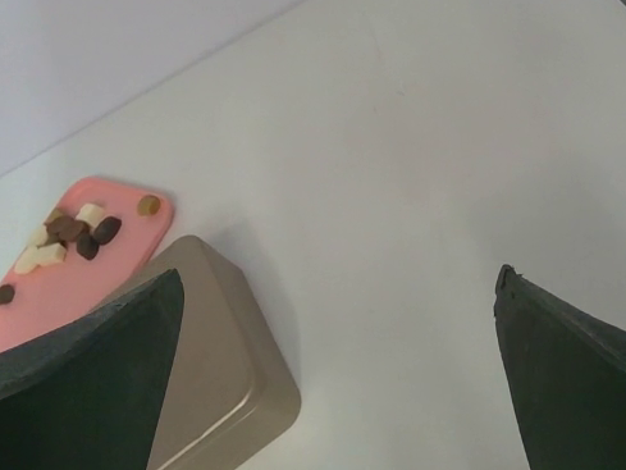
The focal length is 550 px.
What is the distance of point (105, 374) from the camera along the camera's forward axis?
0.102 metres

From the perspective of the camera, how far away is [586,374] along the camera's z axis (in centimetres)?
9.1

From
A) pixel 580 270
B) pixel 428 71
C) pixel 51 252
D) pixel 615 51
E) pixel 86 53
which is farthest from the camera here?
pixel 86 53

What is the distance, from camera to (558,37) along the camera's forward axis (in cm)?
49.1

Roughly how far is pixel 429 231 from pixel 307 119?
0.216 metres

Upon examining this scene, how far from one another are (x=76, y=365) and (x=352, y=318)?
1.210 feet

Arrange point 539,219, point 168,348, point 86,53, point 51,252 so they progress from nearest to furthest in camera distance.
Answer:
point 168,348 < point 539,219 < point 51,252 < point 86,53

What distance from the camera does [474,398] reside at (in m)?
0.372

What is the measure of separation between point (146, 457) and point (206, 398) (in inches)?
11.21

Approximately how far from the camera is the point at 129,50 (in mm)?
759

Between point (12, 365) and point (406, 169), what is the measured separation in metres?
0.441

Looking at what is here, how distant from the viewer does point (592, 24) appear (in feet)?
1.577

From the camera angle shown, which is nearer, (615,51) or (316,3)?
(615,51)

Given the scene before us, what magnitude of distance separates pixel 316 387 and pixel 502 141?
257 millimetres

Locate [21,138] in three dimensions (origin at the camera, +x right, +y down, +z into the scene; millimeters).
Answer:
(-438, -145, 847)

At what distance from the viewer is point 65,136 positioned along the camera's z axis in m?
0.856

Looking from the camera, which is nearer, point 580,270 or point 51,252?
point 580,270

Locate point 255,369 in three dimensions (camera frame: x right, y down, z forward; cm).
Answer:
(-4.0, 9.5, 39.5)

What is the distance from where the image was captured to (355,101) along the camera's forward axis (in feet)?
1.902

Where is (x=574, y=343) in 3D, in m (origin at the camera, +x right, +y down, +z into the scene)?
(0.047, 0.019, 0.096)

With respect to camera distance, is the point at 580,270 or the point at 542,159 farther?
the point at 542,159

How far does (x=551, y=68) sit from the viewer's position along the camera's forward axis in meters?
0.478

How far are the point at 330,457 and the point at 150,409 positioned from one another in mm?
304
